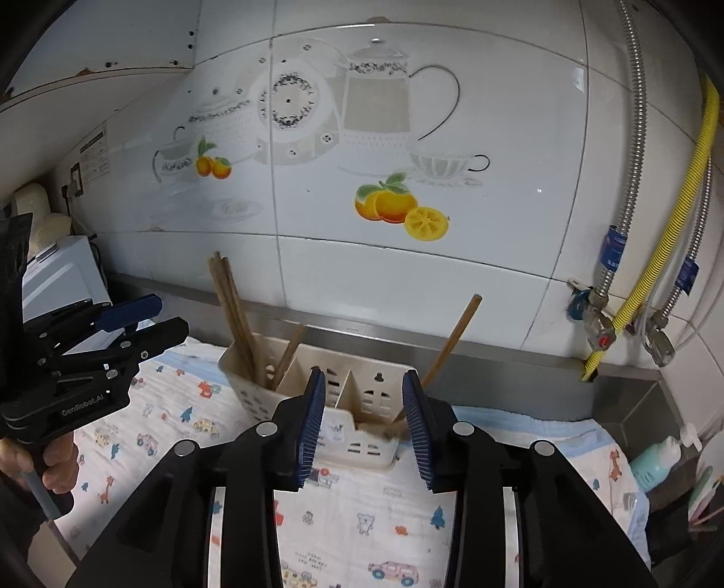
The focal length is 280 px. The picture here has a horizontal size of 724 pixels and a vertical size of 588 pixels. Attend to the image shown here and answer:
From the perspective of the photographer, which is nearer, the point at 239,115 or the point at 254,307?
the point at 239,115

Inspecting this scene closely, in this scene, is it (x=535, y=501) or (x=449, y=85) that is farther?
(x=449, y=85)

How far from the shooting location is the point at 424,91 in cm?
19.7

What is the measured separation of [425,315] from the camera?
33.8 cm

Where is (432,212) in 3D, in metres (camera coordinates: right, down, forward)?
(0.073, -0.097, 0.266)

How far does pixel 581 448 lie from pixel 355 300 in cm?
41.8

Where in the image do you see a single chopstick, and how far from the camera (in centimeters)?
[445,348], 21.5 centimeters

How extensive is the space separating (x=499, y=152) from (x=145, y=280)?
2.090ft

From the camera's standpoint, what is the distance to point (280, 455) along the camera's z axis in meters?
0.07

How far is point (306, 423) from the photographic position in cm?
8.6

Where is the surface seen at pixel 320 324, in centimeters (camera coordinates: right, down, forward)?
(-5.4, 2.2, 36.8)

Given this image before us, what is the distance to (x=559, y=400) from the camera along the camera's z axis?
32.6 centimetres

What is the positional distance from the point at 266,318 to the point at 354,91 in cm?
30.6

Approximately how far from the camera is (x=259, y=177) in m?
0.29

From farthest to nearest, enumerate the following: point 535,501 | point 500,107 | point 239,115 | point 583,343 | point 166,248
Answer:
point 166,248, point 583,343, point 239,115, point 500,107, point 535,501

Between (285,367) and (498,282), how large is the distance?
26.3 centimetres

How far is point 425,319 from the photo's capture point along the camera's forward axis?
0.34m

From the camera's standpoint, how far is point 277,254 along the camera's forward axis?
0.34m
